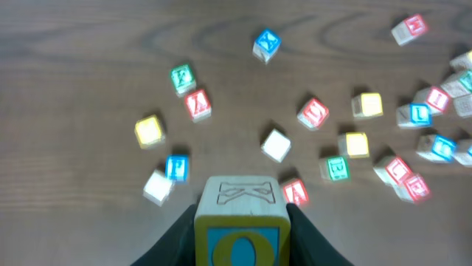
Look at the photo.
Report the depth value at the soccer-ball block seen at (411, 28). I need it in centimetres. A rough figure will do. Measured from the camera, the soccer-ball block seen at (411, 28) is 37 cm away.
Tell me the width of the cube seen at (276, 146) in the real world. I need it in centimetres. A rough figure will do. Side to side, the width of the cube seen at (276, 146) is about 3 cm.
